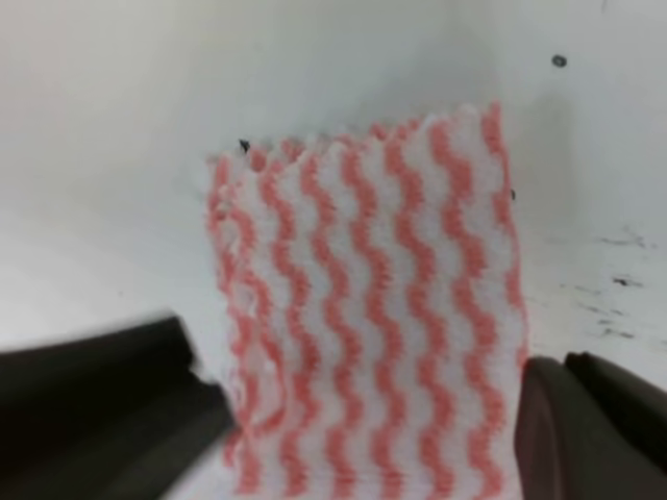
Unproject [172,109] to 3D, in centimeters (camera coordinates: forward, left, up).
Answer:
(22.0, 5.2, 5.5)

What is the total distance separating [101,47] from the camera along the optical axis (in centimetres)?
22.8

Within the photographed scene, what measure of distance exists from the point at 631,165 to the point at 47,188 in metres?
0.200

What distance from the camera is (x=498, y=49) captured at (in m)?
0.181

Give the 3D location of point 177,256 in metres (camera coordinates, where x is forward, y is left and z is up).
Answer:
(0.225, 0.051, 0.004)

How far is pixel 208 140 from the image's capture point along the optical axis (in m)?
0.216

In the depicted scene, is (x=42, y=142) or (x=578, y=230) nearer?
(x=578, y=230)

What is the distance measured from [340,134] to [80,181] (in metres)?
0.103

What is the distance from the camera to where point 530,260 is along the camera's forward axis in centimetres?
18.3

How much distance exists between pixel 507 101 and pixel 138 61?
0.415 ft

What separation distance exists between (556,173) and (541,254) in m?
0.023

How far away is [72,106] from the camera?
235 mm

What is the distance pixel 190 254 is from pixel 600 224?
13.2 centimetres

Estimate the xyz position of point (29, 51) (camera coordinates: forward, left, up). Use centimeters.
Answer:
(23.9, 10.9, 8.1)

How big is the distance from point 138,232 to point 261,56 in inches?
3.01

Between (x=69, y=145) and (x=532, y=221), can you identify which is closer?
(x=532, y=221)

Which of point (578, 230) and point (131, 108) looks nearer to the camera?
point (578, 230)

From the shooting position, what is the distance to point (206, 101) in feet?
0.706

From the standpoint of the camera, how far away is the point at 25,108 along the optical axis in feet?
0.796

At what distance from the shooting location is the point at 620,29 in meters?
0.170

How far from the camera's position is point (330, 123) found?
200mm
